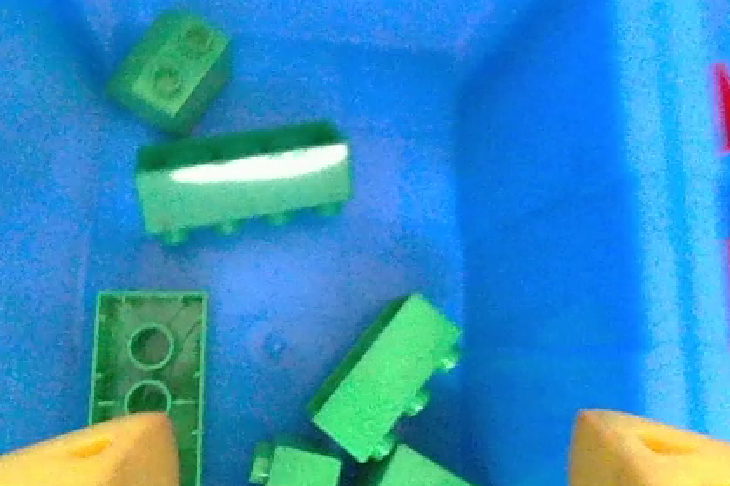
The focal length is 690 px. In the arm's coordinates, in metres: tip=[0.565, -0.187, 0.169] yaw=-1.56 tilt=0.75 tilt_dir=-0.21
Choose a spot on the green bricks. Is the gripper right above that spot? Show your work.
Green bricks: at (385, 380)
Spot straight below the gripper: (285, 412)
Offset right in the image ≈ 0.026 m
Offset up in the image ≈ 0.010 m
Image right, in the arm's axes = (cos(yaw), sin(yaw)) = (cos(-1.56), sin(-1.56)) = (0.011, -1.000)
Image up, in the arm's axes = (-sin(yaw), cos(yaw)) = (1.000, 0.011)
Move = offset right × image right + offset up × image up = 0.026 × (0.011, -1.000) + 0.010 × (1.000, 0.011) = (0.010, -0.026) m
New position = tip + move = (0.565, -0.187) + (0.010, -0.026) = (0.575, -0.213) m
Length of the move = √(0.010² + (-0.026)²) = 0.028 m
Lined up (within 0.02 m)? 0.028 ≥ 0.02, so no
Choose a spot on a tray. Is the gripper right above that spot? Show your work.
Tray: at (542, 155)
Spot straight below the gripper: (285, 412)
Offset right in the image ≈ 0.061 m
Offset up in the image ≈ 0.067 m
Image right, in the arm's axes = (cos(yaw), sin(yaw)) = (cos(-1.56), sin(-1.56)) = (0.011, -1.000)
Image up, in the arm's axes = (-sin(yaw), cos(yaw)) = (1.000, 0.011)
Move = offset right × image right + offset up × image up = 0.061 × (0.011, -1.000) + 0.067 × (1.000, 0.011) = (0.068, -0.060) m
New position = tip + move = (0.565, -0.187) + (0.068, -0.060) = (0.633, -0.247) m
Length of the move = √(0.068² + (-0.060)²) = 0.091 m
Lined up (within 0.02 m)? 0.091 ≥ 0.02, so no
